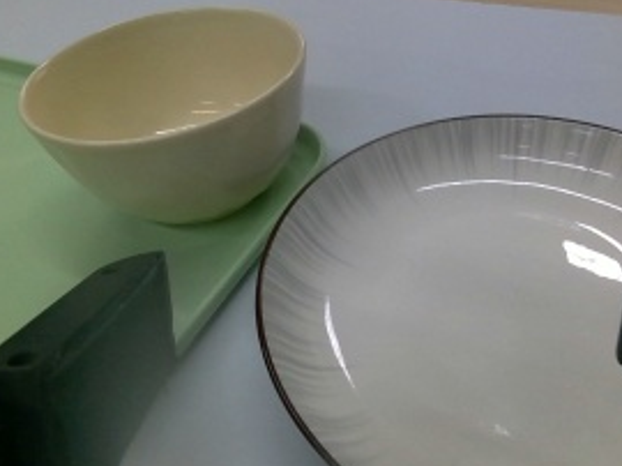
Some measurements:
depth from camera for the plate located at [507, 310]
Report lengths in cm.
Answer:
18.8 cm.
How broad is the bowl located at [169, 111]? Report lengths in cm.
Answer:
11.2 cm.
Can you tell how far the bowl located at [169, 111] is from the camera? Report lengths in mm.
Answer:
271 mm.
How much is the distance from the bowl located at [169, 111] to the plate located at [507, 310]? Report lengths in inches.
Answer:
7.9 in.
